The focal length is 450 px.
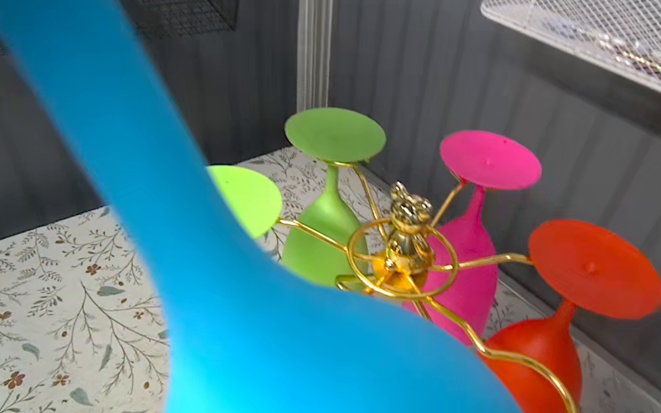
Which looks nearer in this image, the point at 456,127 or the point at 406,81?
the point at 456,127

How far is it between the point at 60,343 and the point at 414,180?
57.7 centimetres

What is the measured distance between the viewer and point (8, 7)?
42 mm

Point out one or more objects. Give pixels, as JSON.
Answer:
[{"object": "wine glass rack", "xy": [408, 237]}, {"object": "pink glass", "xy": [489, 160]}, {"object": "green glass", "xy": [334, 138]}, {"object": "lime glass", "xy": [248, 199]}, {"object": "red glass", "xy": [594, 268]}]

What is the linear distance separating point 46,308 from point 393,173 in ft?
1.881

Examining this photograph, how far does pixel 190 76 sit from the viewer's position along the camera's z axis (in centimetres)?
80.9

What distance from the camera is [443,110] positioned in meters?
0.722

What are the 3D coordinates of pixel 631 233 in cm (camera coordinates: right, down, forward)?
(38.0, 3.2, 53.1)

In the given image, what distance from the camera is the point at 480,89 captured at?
2.144 ft

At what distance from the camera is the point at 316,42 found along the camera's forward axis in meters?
0.903

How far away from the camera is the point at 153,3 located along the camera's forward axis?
69.7cm

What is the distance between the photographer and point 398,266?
0.259 metres

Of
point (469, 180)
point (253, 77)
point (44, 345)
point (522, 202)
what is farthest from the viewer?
point (253, 77)

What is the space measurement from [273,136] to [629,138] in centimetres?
67.1

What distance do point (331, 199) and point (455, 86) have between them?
15.66 inches

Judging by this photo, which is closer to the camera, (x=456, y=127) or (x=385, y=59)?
(x=456, y=127)

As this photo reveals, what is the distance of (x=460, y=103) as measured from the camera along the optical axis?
27.28 inches

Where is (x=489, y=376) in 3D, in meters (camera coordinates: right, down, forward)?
(0.026, 0.026, 0.071)
